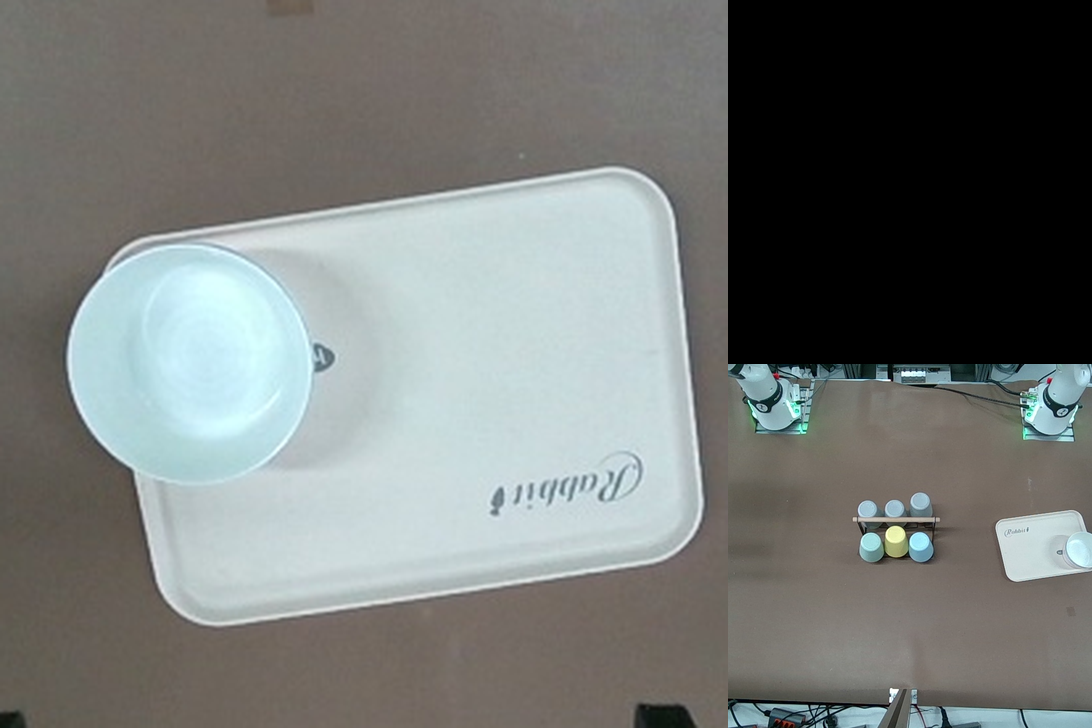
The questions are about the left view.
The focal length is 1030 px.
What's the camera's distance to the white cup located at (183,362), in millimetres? approx. 539 mm
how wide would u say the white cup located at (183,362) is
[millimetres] approx. 121 mm
